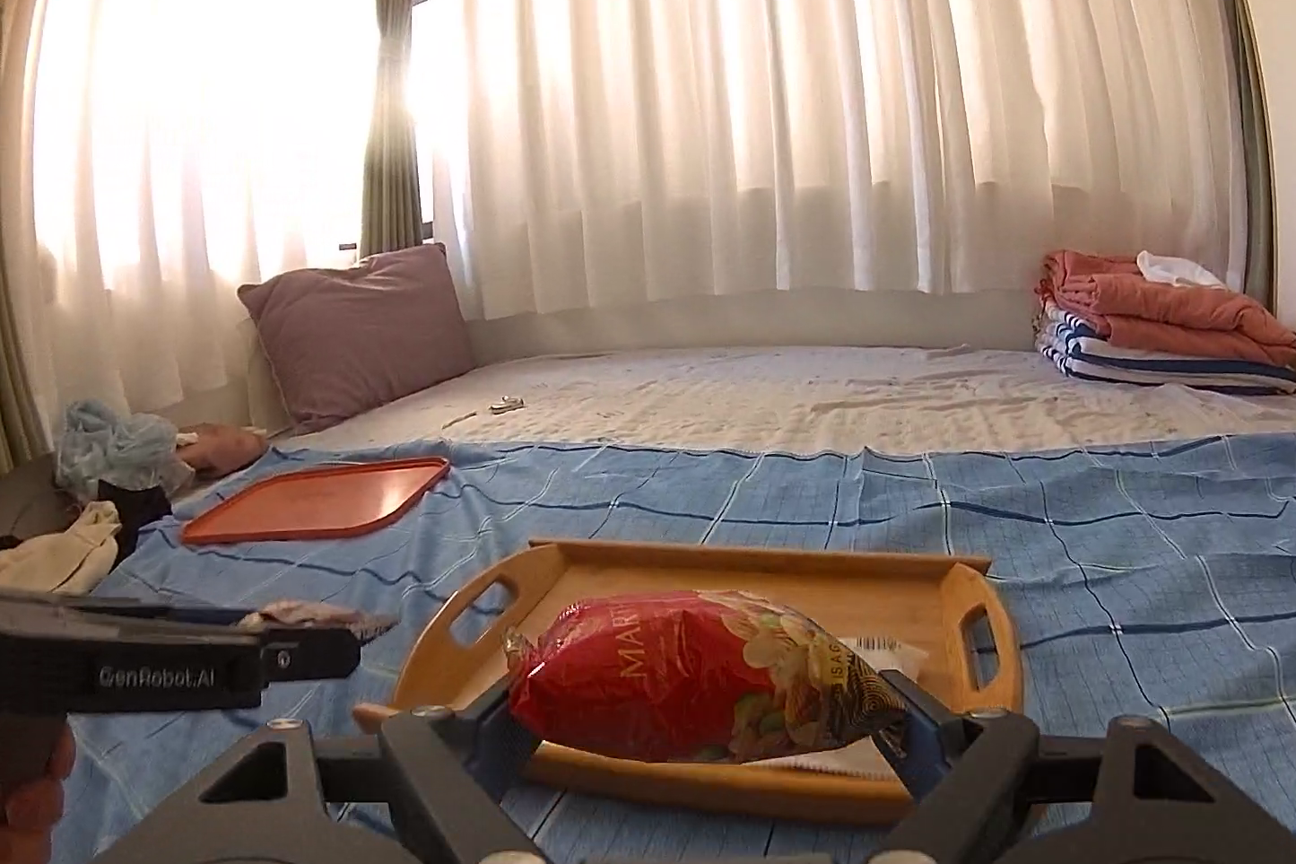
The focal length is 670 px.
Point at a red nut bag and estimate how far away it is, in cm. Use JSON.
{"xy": [674, 674], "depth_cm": 10.7}
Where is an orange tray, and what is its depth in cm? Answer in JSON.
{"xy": [331, 500], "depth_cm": 78.3}
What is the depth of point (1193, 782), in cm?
6.4
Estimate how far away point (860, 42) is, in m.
1.283
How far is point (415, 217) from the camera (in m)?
1.653
